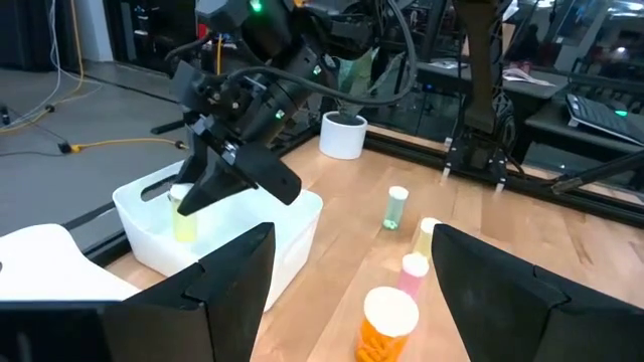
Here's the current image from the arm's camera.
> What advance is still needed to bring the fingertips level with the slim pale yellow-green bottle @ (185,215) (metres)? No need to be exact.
0.20 metres
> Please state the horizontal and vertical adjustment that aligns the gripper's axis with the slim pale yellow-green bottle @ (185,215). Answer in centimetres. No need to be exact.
15 centimetres to the left, 9 centimetres down
